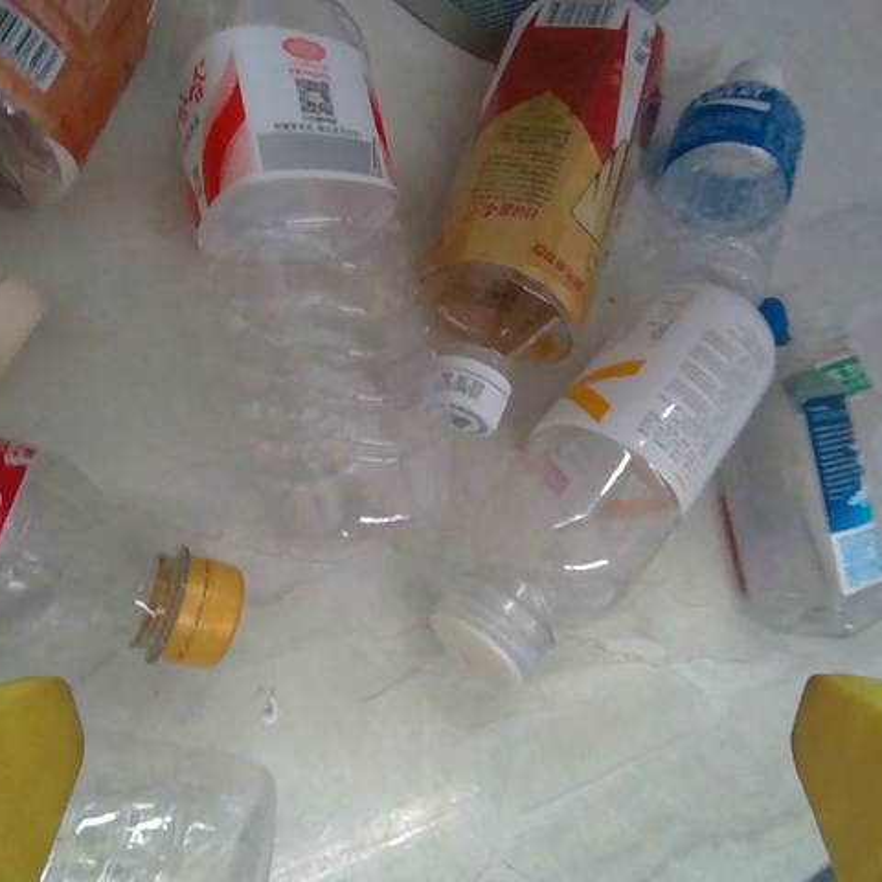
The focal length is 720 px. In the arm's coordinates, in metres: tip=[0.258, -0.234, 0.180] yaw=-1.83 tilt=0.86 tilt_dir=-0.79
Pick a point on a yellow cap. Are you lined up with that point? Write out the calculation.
Yellow cap: at (203, 612)
Spot straight below the gripper: (202, 672)
Gap right in the picture ≈ -0.003 m
Gap up in the picture ≈ 0.016 m
Picture right, in the arm's axes = (cos(yaw), sin(yaw)) = (cos(-1.83), sin(-1.83)) = (-0.256, -0.967)
Picture up, in the arm's axes = (-sin(yaw), cos(yaw)) = (0.967, -0.256)
Move = gap right · picture right + gap up · picture up = -0.003 · (-0.256, -0.967) + 0.016 · (0.967, -0.256) = (0.016, -0.001) m
New position = tip + move = (0.258, -0.234) + (0.016, -0.001) = (0.274, -0.235) m
Distance to move = √(0.016² + (-0.001)²) = 0.016 m
Lined up (within 0.02 m)? 0.016 < 0.02, so yes
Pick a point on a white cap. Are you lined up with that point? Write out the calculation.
White cap: at (489, 636)
Spot straight below the gripper: (202, 672)
Gap right in the picture ≈ 0.087 m
Gap up in the picture ≈ 0.010 m
Picture right, in the arm's axes = (cos(yaw), sin(yaw)) = (cos(-1.83), sin(-1.83)) = (-0.256, -0.967)
Picture up, in the arm's axes = (-sin(yaw), cos(yaw)) = (0.967, -0.256)
Move = gap right · picture right + gap up · picture up = 0.087 · (-0.256, -0.967) + 0.010 · (0.967, -0.256) = (-0.013, -0.087) m
New position = tip + move = (0.258, -0.234) + (-0.013, -0.087) = (0.245, -0.321) m
Distance to move = √((-0.013)² + (-0.087)²) = 0.088 m
Lined up (within 0.02 m)? 0.088 ≥ 0.02, so no
